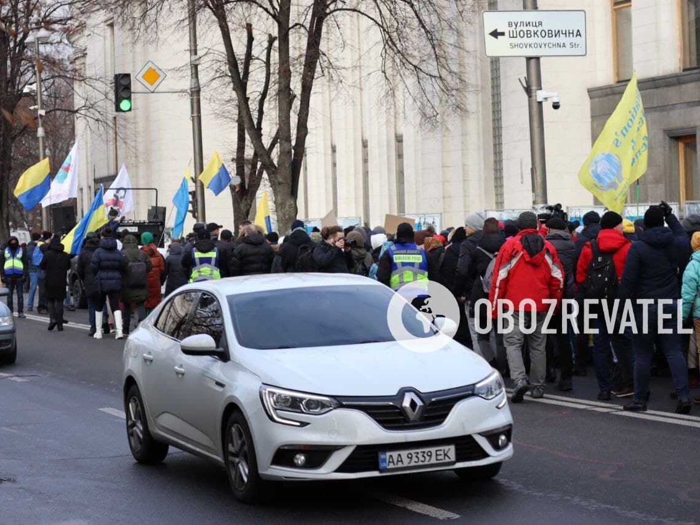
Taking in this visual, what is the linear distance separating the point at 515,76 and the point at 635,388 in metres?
24.3

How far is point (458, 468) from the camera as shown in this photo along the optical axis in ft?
25.1

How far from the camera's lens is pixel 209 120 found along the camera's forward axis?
73587mm

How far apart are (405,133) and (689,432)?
31.5 m

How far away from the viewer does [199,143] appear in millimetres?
28443

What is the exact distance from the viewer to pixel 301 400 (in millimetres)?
7360

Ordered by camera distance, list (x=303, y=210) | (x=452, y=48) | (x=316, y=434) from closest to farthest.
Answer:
(x=316, y=434), (x=452, y=48), (x=303, y=210)

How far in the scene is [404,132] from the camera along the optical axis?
41464 millimetres

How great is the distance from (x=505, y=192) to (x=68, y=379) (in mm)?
21404

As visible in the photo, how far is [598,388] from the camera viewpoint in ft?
45.0

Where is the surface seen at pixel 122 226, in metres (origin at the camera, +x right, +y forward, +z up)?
(-6.18, 33.71, 0.99)

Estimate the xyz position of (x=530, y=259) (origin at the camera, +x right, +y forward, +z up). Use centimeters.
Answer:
(179, 1238, 3)

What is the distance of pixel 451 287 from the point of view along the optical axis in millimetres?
15525

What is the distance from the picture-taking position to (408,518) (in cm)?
738

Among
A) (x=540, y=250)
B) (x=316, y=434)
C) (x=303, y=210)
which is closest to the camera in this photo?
(x=316, y=434)

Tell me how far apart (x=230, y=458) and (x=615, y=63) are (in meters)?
27.7

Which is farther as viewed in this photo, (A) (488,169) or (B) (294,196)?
(A) (488,169)

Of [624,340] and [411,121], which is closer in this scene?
[624,340]

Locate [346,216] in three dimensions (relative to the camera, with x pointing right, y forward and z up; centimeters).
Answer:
(-13, 5163, 192)

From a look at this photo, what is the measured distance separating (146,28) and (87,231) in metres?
5.59

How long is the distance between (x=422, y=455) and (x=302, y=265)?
32.9ft

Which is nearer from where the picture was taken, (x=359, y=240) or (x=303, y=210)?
(x=359, y=240)

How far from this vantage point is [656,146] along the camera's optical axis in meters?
31.2
